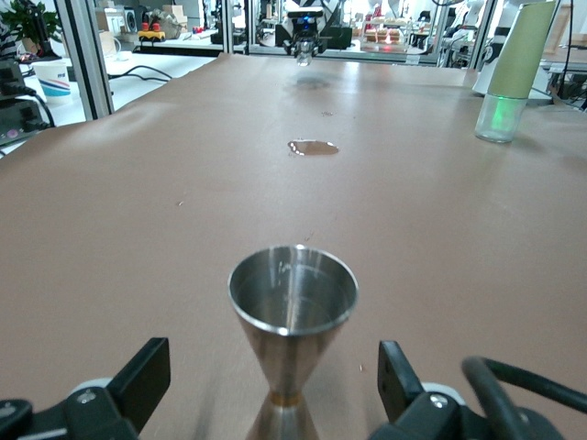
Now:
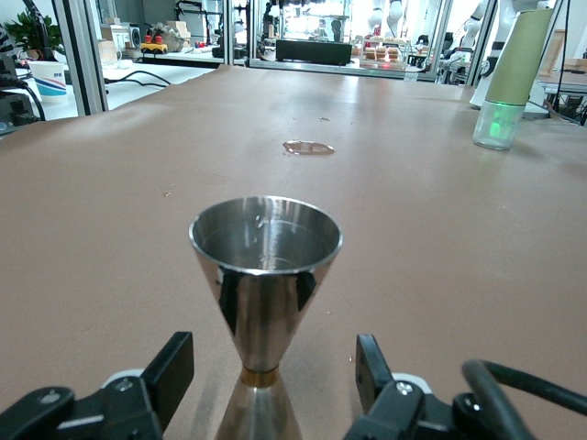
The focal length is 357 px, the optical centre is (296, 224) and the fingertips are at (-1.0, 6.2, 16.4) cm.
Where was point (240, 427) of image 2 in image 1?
[266, 439]
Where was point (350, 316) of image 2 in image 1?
[360, 325]
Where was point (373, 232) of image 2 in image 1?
[379, 238]
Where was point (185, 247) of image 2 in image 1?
[201, 260]
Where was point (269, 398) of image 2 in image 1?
[293, 417]
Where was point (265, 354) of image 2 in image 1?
[291, 383]
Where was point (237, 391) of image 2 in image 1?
[263, 409]
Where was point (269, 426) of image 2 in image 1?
[294, 439]
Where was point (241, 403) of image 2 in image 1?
[267, 420]
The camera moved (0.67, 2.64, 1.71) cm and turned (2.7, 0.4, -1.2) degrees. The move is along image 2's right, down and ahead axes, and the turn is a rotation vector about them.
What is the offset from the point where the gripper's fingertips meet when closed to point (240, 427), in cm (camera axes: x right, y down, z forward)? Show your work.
In image 1: (266, 439)
Lens distortion: small
Corrected for the turn = (266, 439) rotated by (-2.7, -0.4, 1.2) degrees = (258, 462)
Parallax in y = 462 − 427 = 35 px
Pixels from centre = 462 − 224 = 238 px
Depth = (focal length × move down − pixels from centre × move ahead) / parallax = (357 × 2.64 − 238 × 1.71) / 35 = (942.48 − 406.98) / 35 = 535.5 / 35 = 15.3 cm
Right of the camera = (x − centre x) × depth / focal length = (240 − 296) × 15.3 / 357 = -2.4 cm
Down from the camera = (y − centre y) × depth / focal length = (427 − 224) × 15.3 / 357 = 8.7 cm
From the fingertips = (right, down, depth) − fingertips = (-2.4, 8.7, 15.3) − (-1.0, 6.2, 16.4) = (-1.4, 2.5, -1.1) cm
Between the fingers? no
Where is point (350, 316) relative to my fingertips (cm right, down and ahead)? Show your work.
In image 1: (360, 325)
Lens distortion: small
Corrected for the turn = (360, 325) rotated by (-2.7, -0.4, 1.2) degrees = (356, 345)
Parallax in y = 345 − 316 = 29 px
Pixels from centre = 345 − 224 = 121 px
Depth = (focal length × move down − pixels from centre × move ahead) / parallax = (357 × 2.64 − 121 × 1.71) / 29 = (942.48 − 206.91) / 29 = 735.57 / 29 = 25.4 cm
Right of the camera = (x − centre x) × depth / focal length = (350 − 296) × 25.4 / 357 = 3.8 cm
Down from the camera = (y − centre y) × depth / focal length = (316 − 224) × 25.4 / 357 = 6.5 cm
From the fingertips = (right, down, depth) − fingertips = (3.8, 6.5, 25.4) − (-1.0, 6.2, 16.4) = (4.8, 0.3, 9.0) cm
Between the fingers? no
